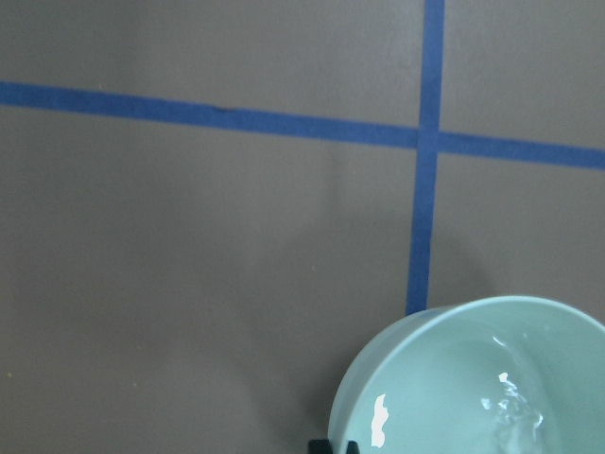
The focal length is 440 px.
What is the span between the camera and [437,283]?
0.205 m

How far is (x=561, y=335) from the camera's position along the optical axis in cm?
18.9

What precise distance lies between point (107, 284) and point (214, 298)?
47 mm

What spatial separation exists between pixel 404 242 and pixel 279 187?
2.47 inches

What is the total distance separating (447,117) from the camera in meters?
0.207

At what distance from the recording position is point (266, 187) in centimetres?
19.6

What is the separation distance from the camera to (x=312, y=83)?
20.1 cm

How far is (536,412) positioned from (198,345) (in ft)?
0.540

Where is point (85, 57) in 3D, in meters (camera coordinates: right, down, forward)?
(-0.096, -0.076, 0.193)

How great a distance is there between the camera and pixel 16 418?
0.184 metres

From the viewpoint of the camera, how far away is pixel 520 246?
20.8cm

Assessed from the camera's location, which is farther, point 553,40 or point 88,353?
point 553,40

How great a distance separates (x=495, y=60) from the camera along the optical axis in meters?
0.209

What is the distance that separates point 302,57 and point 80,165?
0.110 m

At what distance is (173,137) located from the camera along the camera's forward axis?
7.74 inches

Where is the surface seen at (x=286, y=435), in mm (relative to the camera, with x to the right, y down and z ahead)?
(-7, 91, 194)

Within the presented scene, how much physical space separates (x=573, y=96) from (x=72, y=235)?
24.3cm

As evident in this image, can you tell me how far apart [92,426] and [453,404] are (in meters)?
0.164

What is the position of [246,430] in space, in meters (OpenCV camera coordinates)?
(-0.025, 0.088, 0.192)
